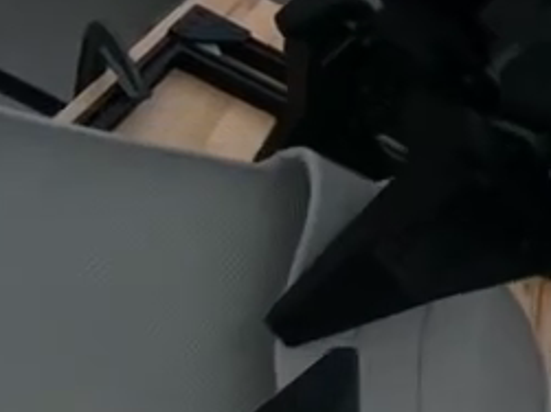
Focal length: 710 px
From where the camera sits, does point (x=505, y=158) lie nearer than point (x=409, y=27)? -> yes
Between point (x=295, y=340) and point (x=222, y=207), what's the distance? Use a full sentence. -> The 3D distance between point (x=295, y=340) and point (x=222, y=207) comes to 1.9 in.
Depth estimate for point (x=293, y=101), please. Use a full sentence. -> In camera coordinates, point (x=293, y=101) has a depth of 10.2 in.
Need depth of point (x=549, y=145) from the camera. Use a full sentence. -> Point (x=549, y=145) lies at roughly 6.4 in from the camera.
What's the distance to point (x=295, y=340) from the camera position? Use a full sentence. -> Measured from the camera, point (x=295, y=340) is 7.8 in away.
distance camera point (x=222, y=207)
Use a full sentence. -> Point (x=222, y=207) appears at a camera distance of 8.7 in.
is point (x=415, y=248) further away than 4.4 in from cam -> yes
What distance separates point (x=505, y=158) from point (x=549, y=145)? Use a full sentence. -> From point (x=505, y=158) to point (x=549, y=145) it is 0.5 in.
